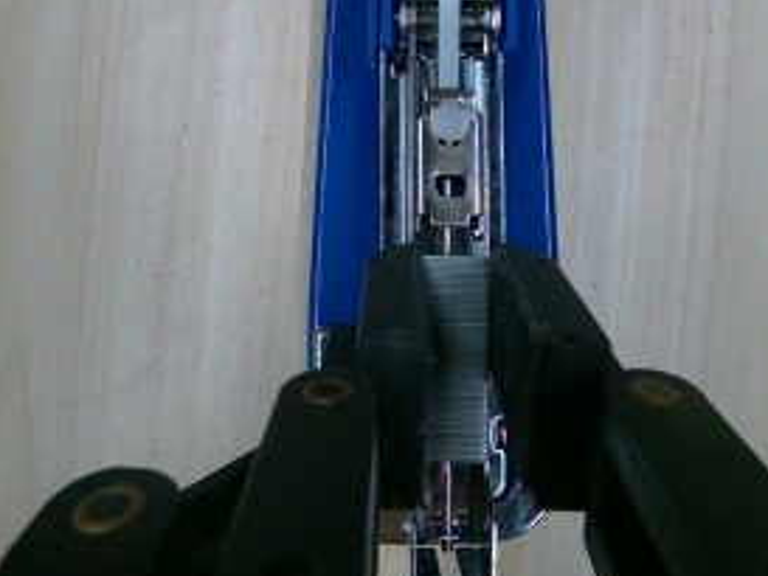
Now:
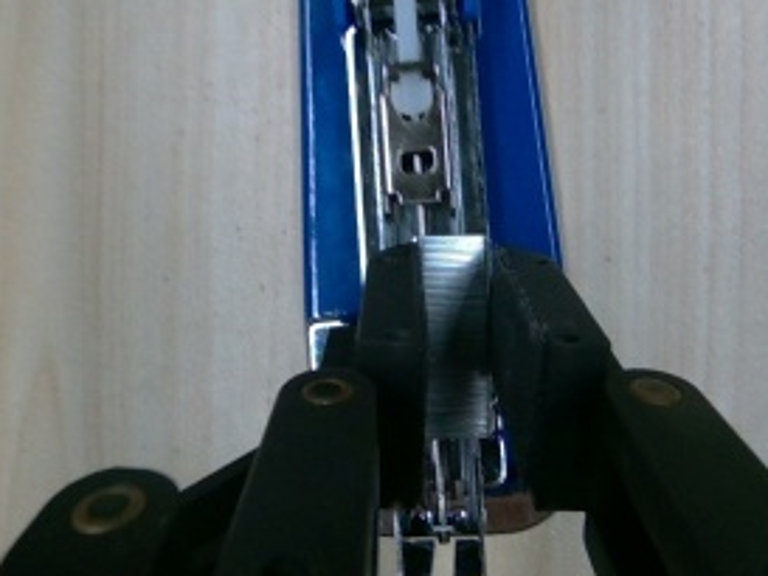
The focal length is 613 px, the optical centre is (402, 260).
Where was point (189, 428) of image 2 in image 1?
[173, 429]
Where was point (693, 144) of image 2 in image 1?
[678, 186]
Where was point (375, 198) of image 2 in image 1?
[398, 213]
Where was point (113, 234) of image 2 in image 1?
[104, 225]
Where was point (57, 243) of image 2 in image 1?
[40, 229]
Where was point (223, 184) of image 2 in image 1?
[228, 183]
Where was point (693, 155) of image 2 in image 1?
[677, 196]
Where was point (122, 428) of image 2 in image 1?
[99, 427]
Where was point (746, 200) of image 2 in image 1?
[719, 241]
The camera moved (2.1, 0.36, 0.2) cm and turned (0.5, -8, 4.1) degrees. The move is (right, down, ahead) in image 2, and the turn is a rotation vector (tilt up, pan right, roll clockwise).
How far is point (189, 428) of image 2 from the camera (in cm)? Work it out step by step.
Match in image 1: (173, 429)
Lens distortion: small
With the camera's turn undone = (173, 429) rotated by (-0.5, 8, -4.1) degrees = (278, 440)
Disparity in x = 278 - 189 = 89 px
Pixels from centre = 278 - 402 = -124 px
Depth = (focal length × move right - pixels from centre × move ahead) / disparity = (613 × 2.1 - (-124) × 0.2) / 89 = (1287.3 - (-24.8)) / 89 = 1312.1 / 89 = 14.7 cm
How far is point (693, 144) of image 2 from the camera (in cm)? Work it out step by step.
Match in image 1: (678, 186)
Lens distortion: small
With the camera's turn undone = (678, 186) rotated by (-0.5, 8, -4.1) degrees = (782, 162)
Disparity in x = 782 - 693 = 89 px
Pixels from centre = 782 - 402 = 380 px
Depth = (focal length × move right - pixels from centre × move ahead) / disparity = (613 × 2.1 - 380 × 0.2) / 89 = (1287.3 - 76) / 89 = 1211.3 / 89 = 13.6 cm
